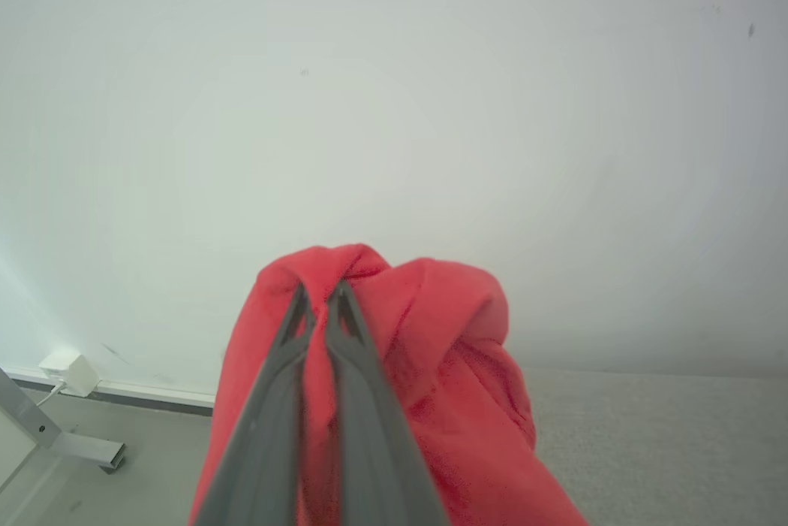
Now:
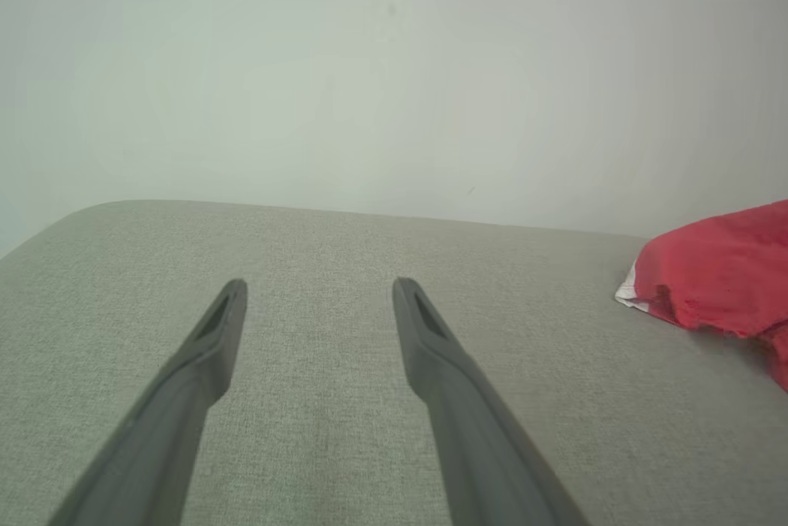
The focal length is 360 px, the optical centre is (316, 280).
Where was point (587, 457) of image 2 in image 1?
out of view
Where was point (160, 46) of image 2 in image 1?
[341, 163]
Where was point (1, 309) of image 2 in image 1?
out of view
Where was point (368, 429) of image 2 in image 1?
out of view
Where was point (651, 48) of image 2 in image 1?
out of view
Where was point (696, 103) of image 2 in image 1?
out of view
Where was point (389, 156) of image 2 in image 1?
[704, 283]
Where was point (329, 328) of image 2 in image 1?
out of view
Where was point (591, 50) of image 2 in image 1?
out of view
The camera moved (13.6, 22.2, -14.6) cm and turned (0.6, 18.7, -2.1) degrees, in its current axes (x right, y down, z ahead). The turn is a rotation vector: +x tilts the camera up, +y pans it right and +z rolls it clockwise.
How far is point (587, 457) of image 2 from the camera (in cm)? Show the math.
Match in image 1: out of view, so can't triangulate
Depth ≈ 19.3 cm
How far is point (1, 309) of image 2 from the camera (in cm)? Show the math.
Match in image 1: out of view, so can't triangulate
Depth ≈ 27.0 cm
